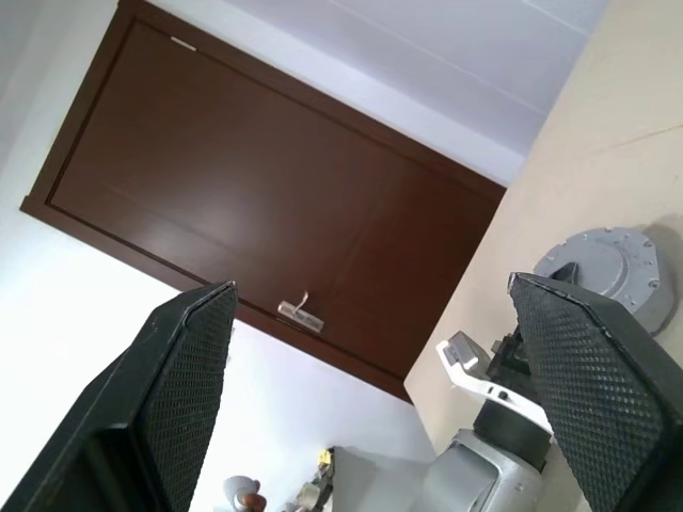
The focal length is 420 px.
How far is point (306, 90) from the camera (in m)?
1.25
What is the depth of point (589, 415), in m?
0.07
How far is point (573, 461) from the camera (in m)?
0.08
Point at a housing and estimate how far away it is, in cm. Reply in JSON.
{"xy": [603, 268], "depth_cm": 29.2}
